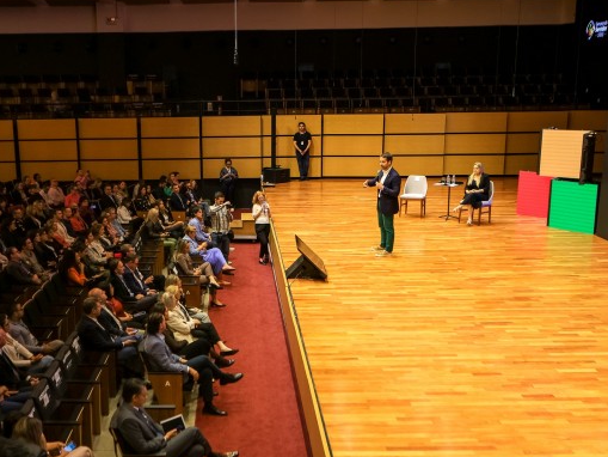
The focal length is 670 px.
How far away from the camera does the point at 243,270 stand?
37.9 ft

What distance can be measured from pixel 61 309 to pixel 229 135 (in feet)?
30.4

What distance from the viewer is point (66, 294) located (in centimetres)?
790

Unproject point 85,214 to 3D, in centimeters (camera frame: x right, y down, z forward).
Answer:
(-400, -25, 1208)

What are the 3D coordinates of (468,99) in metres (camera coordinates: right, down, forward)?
(4.28, -3.34, 17.80)

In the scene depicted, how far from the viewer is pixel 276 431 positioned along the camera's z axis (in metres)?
6.08

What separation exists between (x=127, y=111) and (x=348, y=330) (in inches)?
478

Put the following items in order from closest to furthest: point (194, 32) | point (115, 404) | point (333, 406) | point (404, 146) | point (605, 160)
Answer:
point (333, 406) < point (115, 404) < point (605, 160) < point (404, 146) < point (194, 32)

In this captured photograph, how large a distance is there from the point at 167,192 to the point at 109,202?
125 cm

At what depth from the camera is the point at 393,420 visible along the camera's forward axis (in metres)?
4.79

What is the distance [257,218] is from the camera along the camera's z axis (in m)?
11.1

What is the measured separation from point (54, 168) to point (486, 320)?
1237 cm

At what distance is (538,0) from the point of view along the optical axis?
63.6 feet

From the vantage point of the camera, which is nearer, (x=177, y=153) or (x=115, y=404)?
(x=115, y=404)

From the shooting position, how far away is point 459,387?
209 inches

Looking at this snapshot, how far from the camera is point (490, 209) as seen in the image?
11.3 m

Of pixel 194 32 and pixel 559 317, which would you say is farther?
pixel 194 32

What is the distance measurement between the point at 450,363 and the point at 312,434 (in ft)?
4.66

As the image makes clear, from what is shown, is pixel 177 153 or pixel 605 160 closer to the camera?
pixel 605 160

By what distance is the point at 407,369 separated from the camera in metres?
5.60

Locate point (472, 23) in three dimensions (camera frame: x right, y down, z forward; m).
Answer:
(4.81, -5.87, 19.64)

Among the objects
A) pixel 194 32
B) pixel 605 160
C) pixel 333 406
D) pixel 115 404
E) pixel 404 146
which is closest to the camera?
pixel 333 406

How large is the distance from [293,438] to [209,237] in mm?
5700
